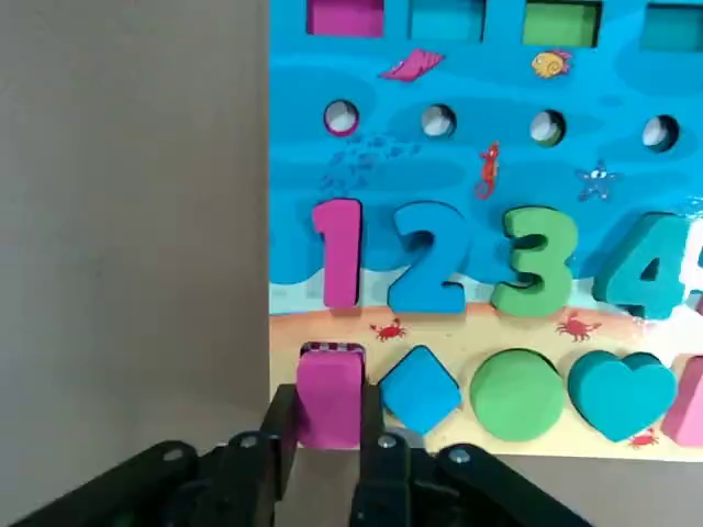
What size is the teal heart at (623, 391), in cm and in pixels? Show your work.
Actual size ≈ 3.7 cm
Endpoints: (581, 357), (657, 420)
Size in pixels = √((657 − 581)² + (420 − 357)²) = 99 px
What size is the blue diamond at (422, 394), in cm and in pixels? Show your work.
Actual size ≈ 2.7 cm
Endpoints: (394, 366), (445, 417)
Size in pixels = √((445 − 394)² + (417 − 366)²) = 72 px
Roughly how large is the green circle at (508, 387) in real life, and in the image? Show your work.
Actual size ≈ 3.5 cm
Endpoints: (483, 362), (549, 428)
Size in pixels = √((549 − 483)² + (428 − 362)²) = 93 px
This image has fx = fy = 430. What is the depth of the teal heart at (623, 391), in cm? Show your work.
Depth = focal length × actual size / size in pixels = 430 × 3.7 / 99 = 16.1 cm
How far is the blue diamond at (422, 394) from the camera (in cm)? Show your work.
Depth = focal length × actual size / size in pixels = 430 × 2.7 / 72 = 16.1 cm
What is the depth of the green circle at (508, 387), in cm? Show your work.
Depth = focal length × actual size / size in pixels = 430 × 3.5 / 93 = 16.2 cm
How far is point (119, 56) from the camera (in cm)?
14.3
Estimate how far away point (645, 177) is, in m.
0.143
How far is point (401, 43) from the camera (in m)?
0.135
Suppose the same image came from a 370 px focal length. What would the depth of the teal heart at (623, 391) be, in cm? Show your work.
Depth = focal length × actual size / size in pixels = 370 × 3.7 / 99 = 13.8 cm
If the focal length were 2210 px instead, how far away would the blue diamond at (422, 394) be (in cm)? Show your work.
Depth = focal length × actual size / size in pixels = 2210 × 2.7 / 72 = 82.9 cm
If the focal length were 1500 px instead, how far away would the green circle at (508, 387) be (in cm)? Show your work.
Depth = focal length × actual size / size in pixels = 1500 × 3.5 / 93 = 56.5 cm
